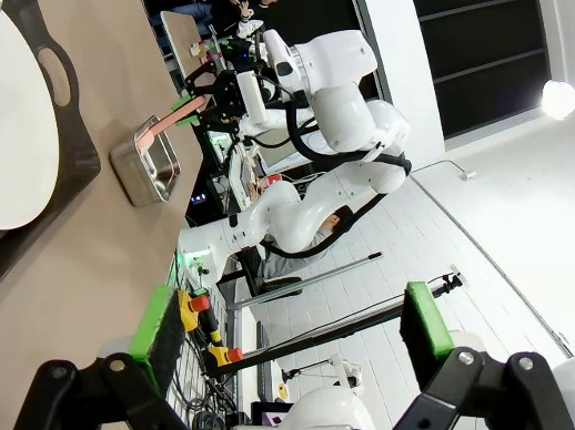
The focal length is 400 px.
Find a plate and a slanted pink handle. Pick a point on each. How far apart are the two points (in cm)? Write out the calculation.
Plate: pixel (20, 165), depth ≈ 34.0 cm
Slanted pink handle: pixel (198, 102), depth ≈ 64.6 cm
Offset across the image ≈ 16.4 cm
Depth offset = 64.6 - 34.0 = 30.6 cm
Distance = √(offset across the image² + depth offset²) = √(16.4² + 30.6²) = 34.7 cm
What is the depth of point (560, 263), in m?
2.816
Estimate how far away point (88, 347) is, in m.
0.373
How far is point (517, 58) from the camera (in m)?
5.123
